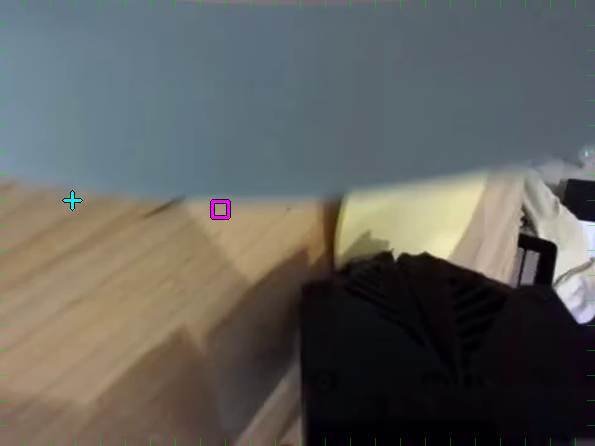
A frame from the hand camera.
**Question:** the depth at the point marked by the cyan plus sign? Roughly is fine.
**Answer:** roughly 0.08 m

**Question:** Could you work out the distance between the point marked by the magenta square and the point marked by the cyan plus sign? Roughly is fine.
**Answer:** roughly 0.04 m

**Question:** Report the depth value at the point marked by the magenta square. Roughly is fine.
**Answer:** roughly 0.12 m

